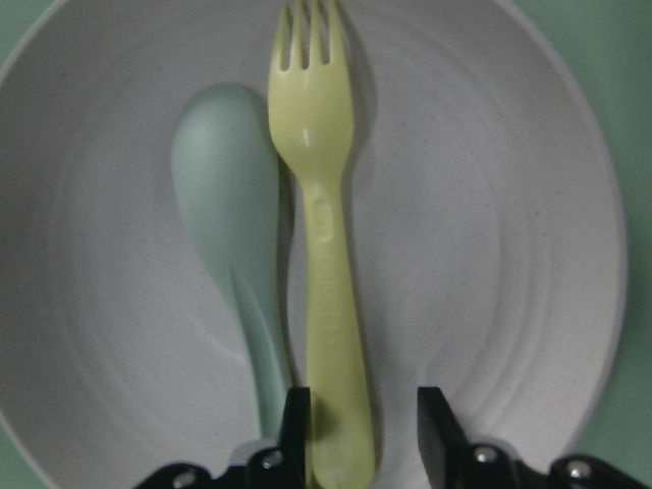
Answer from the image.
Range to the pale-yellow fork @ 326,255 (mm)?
150 mm

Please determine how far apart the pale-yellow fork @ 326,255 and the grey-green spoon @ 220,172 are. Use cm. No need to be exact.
4 cm

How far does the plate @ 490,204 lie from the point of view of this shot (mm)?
148 mm

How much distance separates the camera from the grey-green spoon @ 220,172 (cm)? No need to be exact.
14 cm

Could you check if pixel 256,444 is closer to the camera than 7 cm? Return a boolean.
false

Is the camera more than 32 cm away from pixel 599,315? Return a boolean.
false

